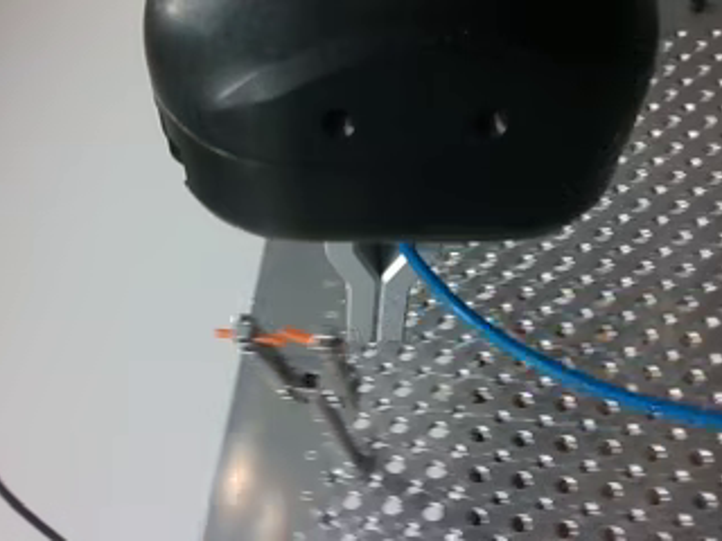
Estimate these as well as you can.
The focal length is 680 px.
Operator: Between pixel (639, 188) and pixel (702, 436), how far is it (mm)? Number only.
Robot: 142
Operator: Seen from the camera, which is farther off, pixel (513, 391) or pixel (668, 140)?
Robot: pixel (668, 140)
Operator: Kindly provide the distance between pixel (513, 391) and pixel (50, 215). [mm] Number only.
Robot: 315
Operator: From where the camera is, is pixel (639, 188) the more distant one compared to pixel (702, 436)? (Y/N)
Robot: Y.
Operator: How far is pixel (244, 271) from me, looking through this camera (mm)? Number only.
Robot: 408
